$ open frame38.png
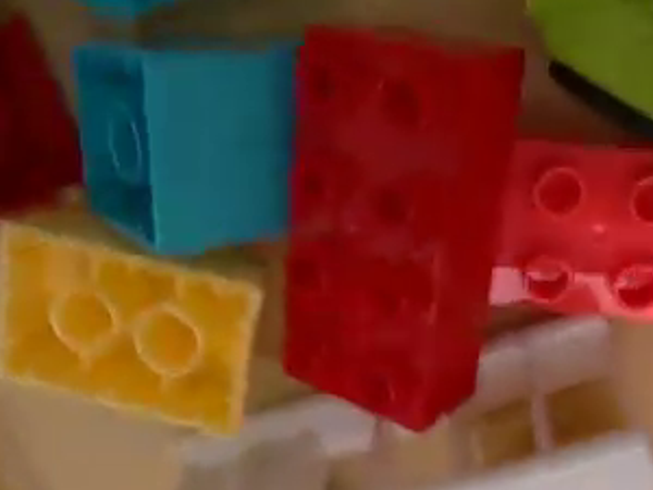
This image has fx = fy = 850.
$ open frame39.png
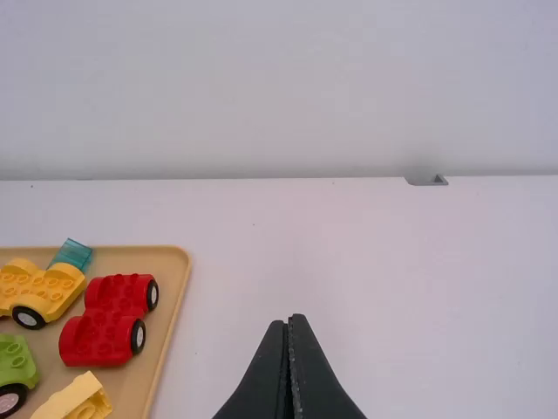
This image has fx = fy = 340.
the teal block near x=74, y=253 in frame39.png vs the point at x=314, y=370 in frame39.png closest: The point at x=314, y=370 in frame39.png.
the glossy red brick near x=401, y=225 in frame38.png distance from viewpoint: 5 inches.
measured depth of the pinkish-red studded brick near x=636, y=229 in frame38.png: 6 inches.
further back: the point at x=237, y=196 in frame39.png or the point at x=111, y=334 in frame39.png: The point at x=237, y=196 in frame39.png.
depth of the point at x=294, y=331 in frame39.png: 3 inches.
